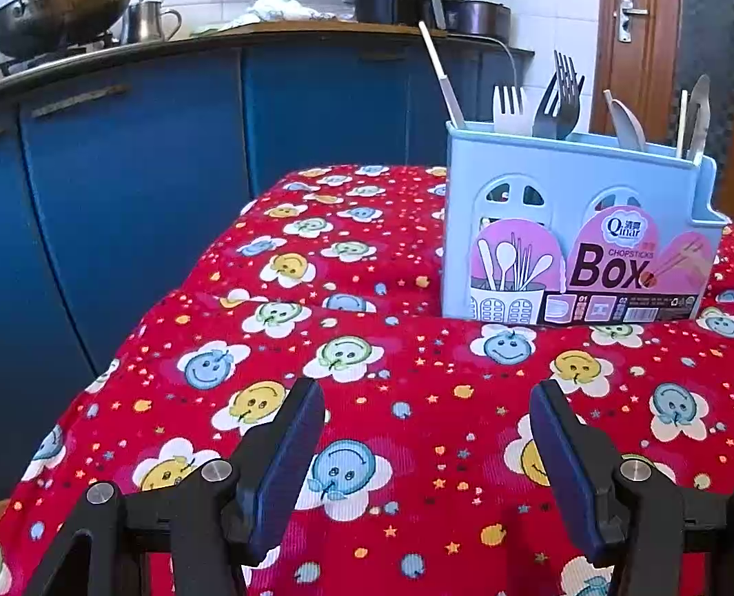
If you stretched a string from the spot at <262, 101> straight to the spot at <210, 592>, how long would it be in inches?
Best guess: 29.7 inches.
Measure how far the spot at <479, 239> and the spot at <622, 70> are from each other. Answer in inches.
About 57.5 inches, straight-line.
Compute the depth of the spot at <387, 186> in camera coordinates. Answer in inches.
Somewhere near 18.3 inches.
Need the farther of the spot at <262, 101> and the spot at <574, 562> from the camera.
The spot at <262, 101> lies farther out.
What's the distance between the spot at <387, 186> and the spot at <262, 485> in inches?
Close to 16.6 inches.
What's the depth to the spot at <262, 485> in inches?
Close to 3.0 inches.
